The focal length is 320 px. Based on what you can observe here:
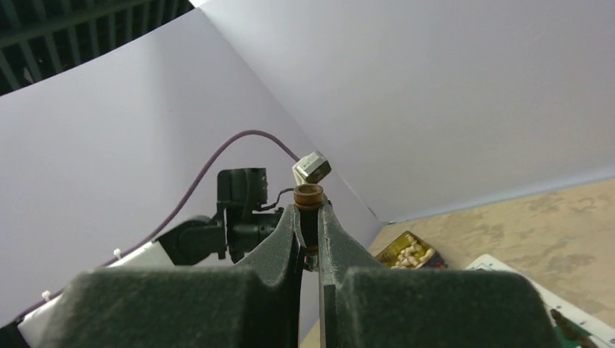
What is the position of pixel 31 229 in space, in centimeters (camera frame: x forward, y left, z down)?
(65.3, 59.1, 10.5)

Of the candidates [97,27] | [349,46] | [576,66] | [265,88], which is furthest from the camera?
[97,27]

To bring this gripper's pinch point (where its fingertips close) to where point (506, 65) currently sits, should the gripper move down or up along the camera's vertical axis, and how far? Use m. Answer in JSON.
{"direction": "up", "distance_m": 0.218}

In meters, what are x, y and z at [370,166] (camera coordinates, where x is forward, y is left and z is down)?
(0.938, -0.171, -0.038)

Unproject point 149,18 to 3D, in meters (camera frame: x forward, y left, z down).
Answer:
(2.544, 1.336, -1.312)

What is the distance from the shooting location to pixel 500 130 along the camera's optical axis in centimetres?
63.7

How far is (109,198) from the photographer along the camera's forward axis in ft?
2.398

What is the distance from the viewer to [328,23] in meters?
0.731

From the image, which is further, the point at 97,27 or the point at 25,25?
the point at 97,27

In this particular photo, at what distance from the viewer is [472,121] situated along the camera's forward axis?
0.661 m

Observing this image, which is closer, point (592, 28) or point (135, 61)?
point (592, 28)

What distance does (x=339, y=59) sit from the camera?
77.7 centimetres

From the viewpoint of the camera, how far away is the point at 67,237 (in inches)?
26.67

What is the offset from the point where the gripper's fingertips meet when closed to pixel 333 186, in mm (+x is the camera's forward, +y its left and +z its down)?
(887, -69, 9)

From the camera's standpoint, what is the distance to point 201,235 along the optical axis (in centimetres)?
40.4

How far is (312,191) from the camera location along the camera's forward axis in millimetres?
145

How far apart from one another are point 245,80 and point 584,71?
817 millimetres

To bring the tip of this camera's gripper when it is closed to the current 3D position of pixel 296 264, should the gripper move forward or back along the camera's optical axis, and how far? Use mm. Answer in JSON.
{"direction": "back", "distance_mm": 70}

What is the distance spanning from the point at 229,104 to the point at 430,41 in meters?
0.578

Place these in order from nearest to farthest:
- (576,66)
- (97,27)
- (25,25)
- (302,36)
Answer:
1. (576,66)
2. (302,36)
3. (25,25)
4. (97,27)

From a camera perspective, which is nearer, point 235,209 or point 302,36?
point 235,209

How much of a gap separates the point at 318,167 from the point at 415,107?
39.9 centimetres

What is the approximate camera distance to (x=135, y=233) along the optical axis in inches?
29.09

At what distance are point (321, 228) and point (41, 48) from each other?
2810 millimetres

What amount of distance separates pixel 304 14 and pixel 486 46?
0.416 meters

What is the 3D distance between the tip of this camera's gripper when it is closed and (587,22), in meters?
0.565

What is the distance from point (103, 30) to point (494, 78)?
2724mm
